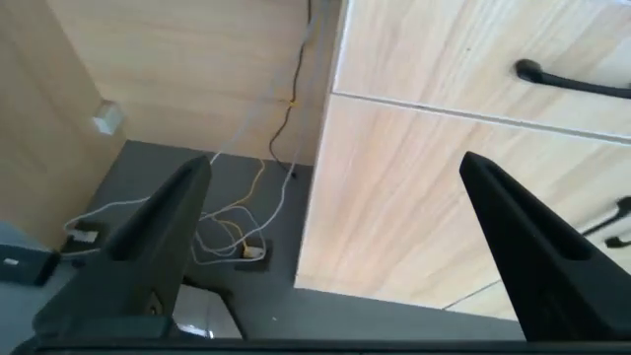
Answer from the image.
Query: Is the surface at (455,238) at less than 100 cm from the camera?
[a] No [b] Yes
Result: [b] Yes
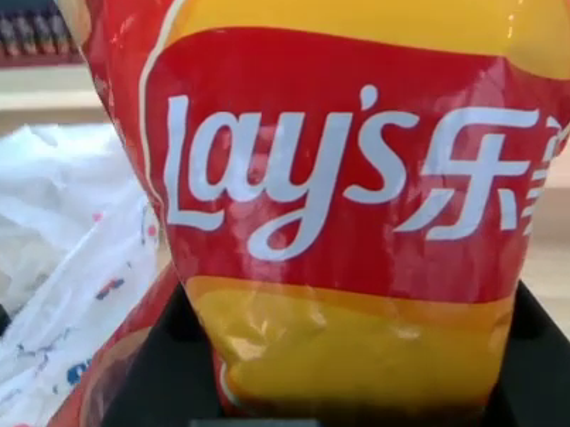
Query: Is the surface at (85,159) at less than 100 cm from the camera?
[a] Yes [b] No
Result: [a] Yes
